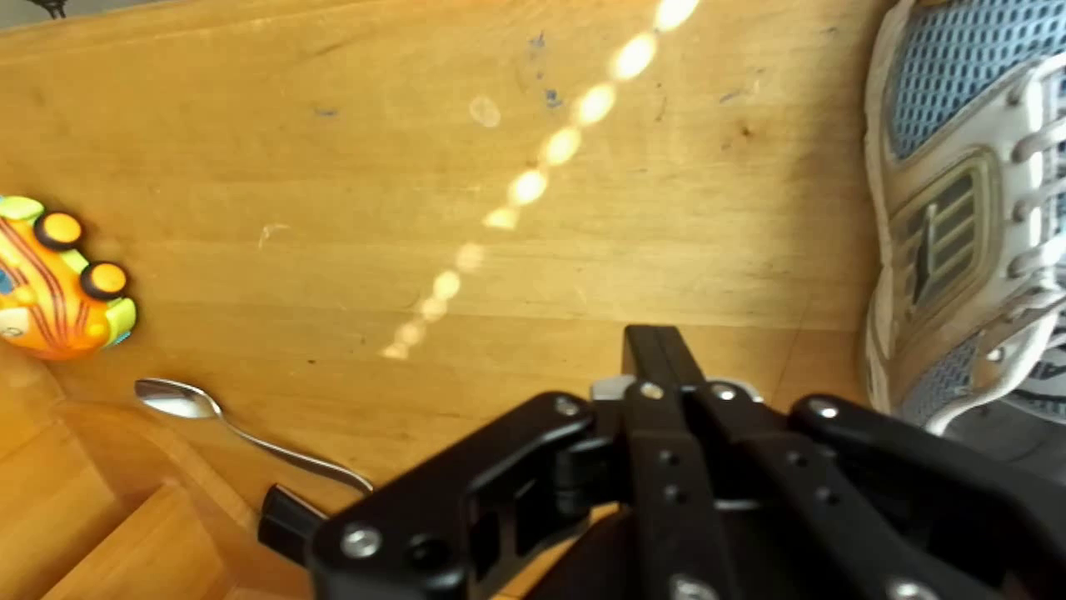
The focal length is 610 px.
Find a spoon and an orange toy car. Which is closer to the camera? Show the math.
Spoon: at (185, 402), depth: about 49.4 cm
Orange toy car: at (58, 303), depth: about 42.2 cm
Compare the depths: 42.2 < 49.4
Closer to the camera: orange toy car
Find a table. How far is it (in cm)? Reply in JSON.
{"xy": [333, 275], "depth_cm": 39.6}
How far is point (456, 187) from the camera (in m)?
0.338
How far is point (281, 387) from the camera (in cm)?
46.9
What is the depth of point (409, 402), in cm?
43.7
